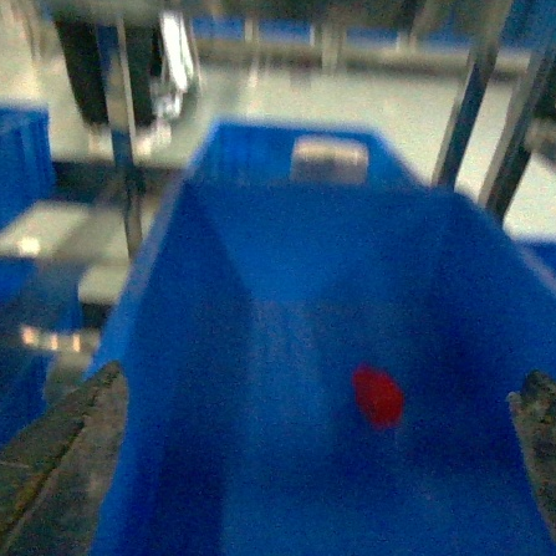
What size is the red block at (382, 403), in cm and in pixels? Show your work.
Real span ≈ 6.6 cm
Endpoints: (357, 367), (396, 423)
Apparent span = √((396 − 357)² + (423 − 367)²) = 68 px
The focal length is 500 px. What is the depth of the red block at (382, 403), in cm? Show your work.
Distance from the camera = focal length × real span ÷ apparent span = 500 × 6.6 ÷ 68 = 48.5 cm
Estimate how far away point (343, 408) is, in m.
0.51
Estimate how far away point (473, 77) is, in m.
0.93
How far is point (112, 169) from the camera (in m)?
1.04
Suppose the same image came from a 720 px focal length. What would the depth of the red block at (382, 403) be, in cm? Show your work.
Distance from the camera = focal length × real span ÷ apparent span = 720 × 6.6 ÷ 68 = 69.9 cm
